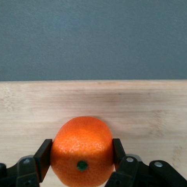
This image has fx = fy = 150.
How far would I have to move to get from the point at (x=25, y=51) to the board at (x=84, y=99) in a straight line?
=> 0.09 meters
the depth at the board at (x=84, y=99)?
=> 0.18 meters
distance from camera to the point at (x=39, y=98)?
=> 0.18 meters
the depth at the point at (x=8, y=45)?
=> 0.18 meters
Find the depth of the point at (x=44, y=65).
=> 0.18 meters
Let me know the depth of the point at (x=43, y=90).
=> 0.18 meters
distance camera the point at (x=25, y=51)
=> 0.18 meters
